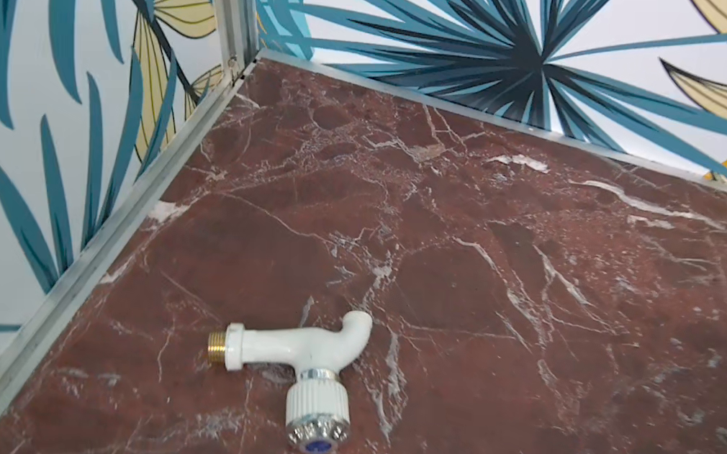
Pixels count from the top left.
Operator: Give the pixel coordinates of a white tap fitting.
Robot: (303,358)
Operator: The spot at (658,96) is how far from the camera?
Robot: 45.8 cm
